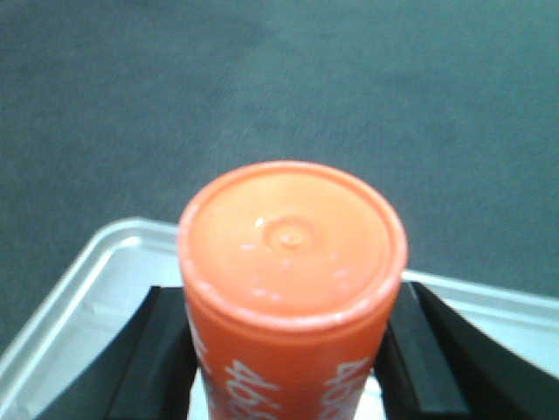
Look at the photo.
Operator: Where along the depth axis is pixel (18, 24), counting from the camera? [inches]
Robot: 15.3 inches
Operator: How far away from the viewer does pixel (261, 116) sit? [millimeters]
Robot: 295 millimeters
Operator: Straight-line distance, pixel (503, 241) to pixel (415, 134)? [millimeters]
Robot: 95 millimeters
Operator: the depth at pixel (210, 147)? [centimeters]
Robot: 26.8 centimeters
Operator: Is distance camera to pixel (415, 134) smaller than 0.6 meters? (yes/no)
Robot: yes
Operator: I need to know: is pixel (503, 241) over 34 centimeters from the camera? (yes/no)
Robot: no
